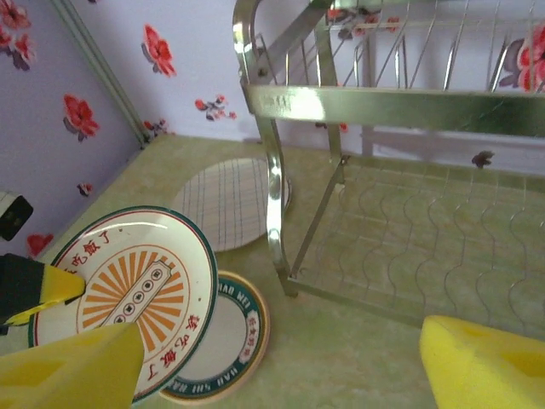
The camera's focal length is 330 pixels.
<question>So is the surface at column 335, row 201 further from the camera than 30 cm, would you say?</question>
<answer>Yes.</answer>
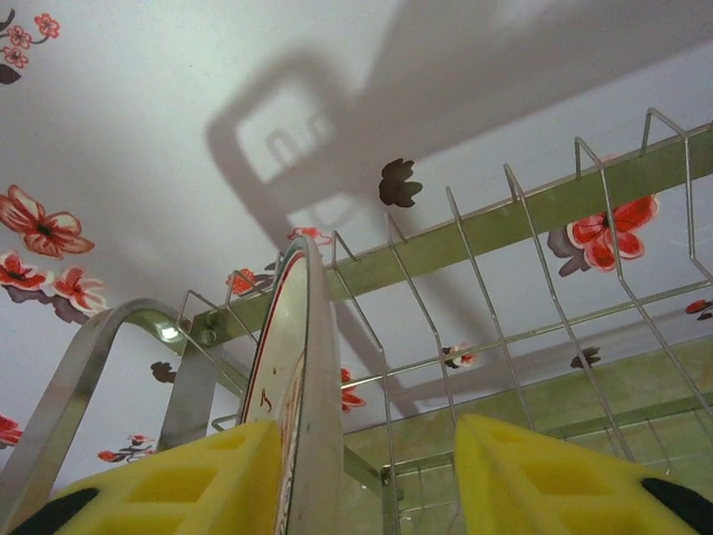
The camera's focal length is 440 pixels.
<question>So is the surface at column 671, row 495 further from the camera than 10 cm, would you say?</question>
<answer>No.</answer>
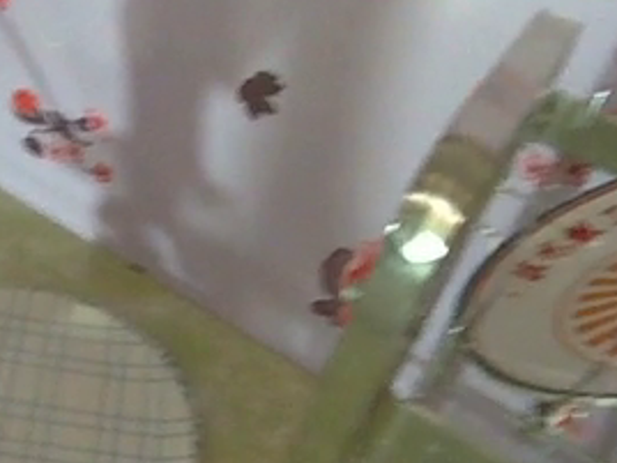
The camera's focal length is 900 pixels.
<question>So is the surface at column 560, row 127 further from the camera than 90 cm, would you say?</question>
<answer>No.</answer>
